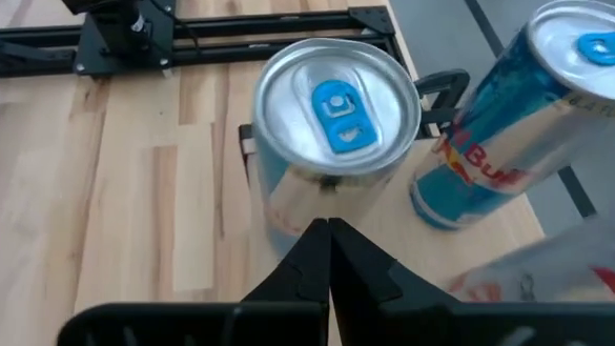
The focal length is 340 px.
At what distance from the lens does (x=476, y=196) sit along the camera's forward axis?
0.180 m

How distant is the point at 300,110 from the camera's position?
10.5cm

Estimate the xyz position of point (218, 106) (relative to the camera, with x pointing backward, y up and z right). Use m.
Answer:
(-0.443, 0.087, -0.117)

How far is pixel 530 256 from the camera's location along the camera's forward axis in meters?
0.121

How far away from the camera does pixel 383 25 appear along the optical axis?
0.499m

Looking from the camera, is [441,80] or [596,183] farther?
[596,183]

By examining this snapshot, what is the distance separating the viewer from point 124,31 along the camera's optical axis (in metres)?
0.416

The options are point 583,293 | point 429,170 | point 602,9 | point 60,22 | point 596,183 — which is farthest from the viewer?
point 596,183

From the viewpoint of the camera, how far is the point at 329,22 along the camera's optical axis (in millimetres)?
510

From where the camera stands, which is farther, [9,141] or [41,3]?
[41,3]

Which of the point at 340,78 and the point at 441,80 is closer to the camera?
the point at 340,78

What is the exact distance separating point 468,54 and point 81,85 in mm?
1756

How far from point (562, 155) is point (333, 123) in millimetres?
103

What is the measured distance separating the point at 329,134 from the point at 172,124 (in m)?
0.375

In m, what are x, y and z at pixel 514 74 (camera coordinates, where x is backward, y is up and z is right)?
(-0.130, 0.037, 0.078)

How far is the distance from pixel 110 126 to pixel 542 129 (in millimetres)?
447

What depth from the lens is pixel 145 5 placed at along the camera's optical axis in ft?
1.563

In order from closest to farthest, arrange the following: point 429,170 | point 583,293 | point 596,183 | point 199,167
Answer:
point 583,293 → point 429,170 → point 199,167 → point 596,183

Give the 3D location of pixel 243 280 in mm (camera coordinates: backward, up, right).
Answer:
(-344, -109, -65)

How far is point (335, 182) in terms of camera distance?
3.87 inches

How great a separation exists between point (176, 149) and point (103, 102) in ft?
0.420

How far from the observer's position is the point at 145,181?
15.27 inches

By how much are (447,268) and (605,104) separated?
0.431ft
